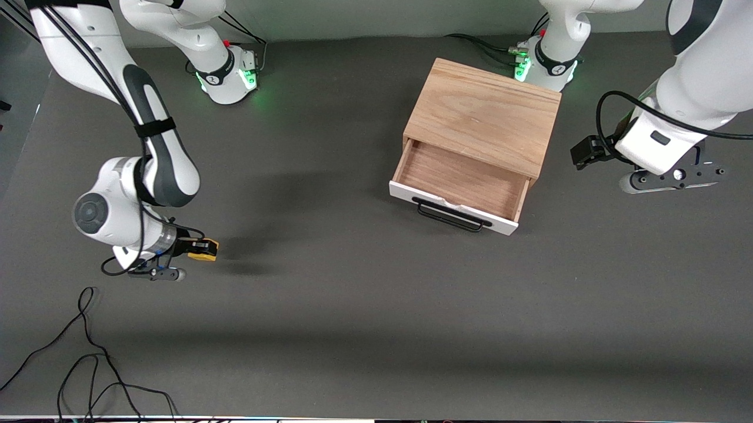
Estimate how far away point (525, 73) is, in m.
1.207
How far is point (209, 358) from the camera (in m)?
0.988
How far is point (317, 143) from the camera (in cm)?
120.3
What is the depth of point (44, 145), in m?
1.248
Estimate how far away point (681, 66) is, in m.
0.407
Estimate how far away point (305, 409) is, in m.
0.940
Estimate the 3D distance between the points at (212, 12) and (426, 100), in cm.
58.9
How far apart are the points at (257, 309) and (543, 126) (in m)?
0.875
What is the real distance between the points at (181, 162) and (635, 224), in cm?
114.4
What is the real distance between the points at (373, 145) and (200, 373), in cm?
78.9
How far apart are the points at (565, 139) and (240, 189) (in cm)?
99.8
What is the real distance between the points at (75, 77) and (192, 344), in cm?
67.9
